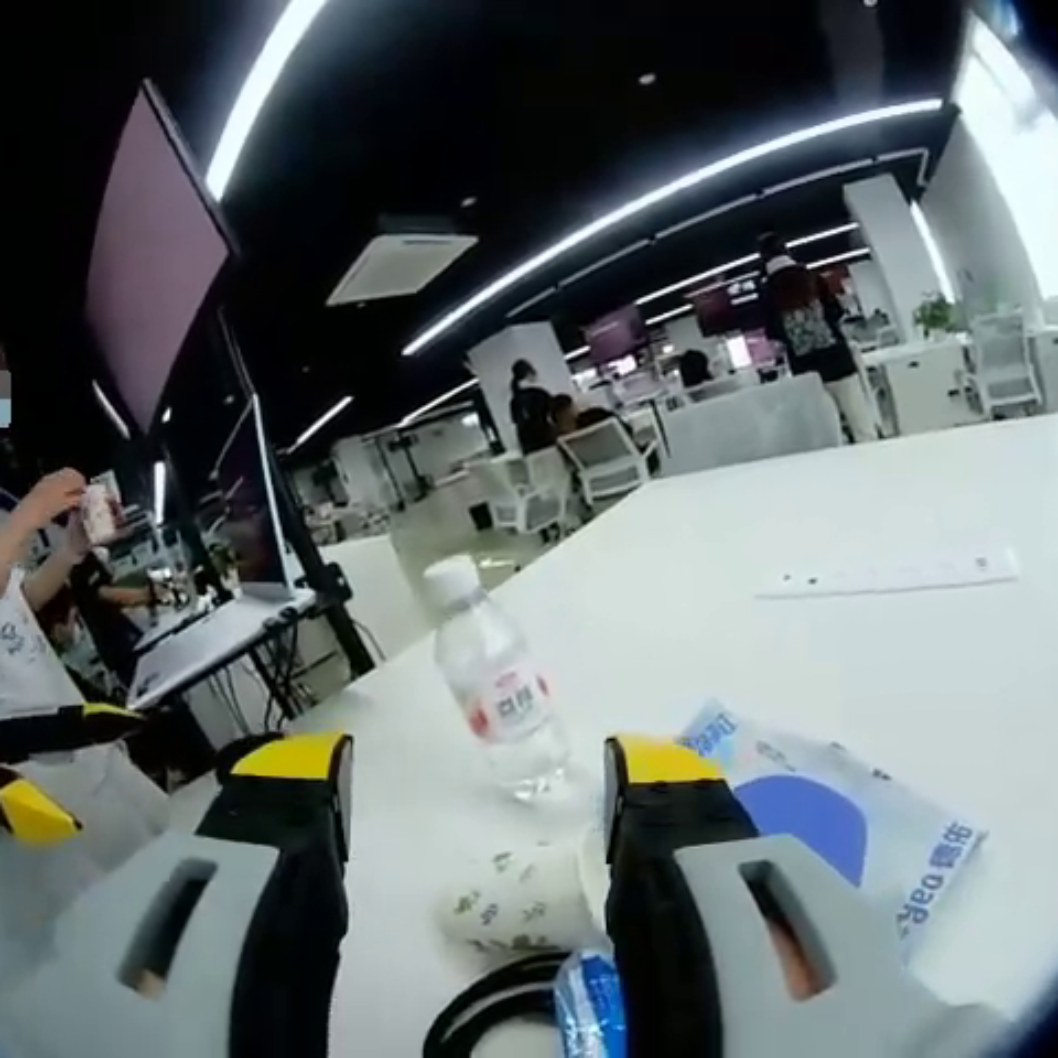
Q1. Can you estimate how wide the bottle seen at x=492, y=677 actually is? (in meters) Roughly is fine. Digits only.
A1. 0.05

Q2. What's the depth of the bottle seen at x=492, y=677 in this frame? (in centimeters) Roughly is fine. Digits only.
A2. 27

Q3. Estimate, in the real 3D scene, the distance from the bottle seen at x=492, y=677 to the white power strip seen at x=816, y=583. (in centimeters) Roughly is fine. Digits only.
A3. 36

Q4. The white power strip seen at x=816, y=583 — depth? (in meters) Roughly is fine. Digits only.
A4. 0.38

